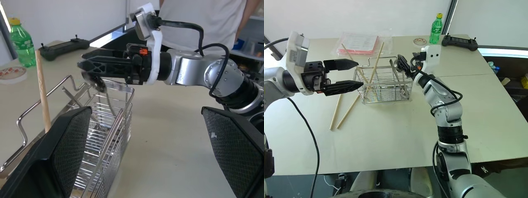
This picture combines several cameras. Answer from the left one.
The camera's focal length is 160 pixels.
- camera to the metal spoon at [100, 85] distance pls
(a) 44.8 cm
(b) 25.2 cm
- (b) 25.2 cm
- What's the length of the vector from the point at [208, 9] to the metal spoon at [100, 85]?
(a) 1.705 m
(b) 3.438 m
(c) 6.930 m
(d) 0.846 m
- (d) 0.846 m
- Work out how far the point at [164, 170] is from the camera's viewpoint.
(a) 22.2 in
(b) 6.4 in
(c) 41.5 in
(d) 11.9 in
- (d) 11.9 in
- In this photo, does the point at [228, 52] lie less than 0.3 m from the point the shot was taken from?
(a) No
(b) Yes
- (b) Yes
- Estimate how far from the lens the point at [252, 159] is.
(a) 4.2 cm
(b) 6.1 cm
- (b) 6.1 cm
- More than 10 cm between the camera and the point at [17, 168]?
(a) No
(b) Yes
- (a) No
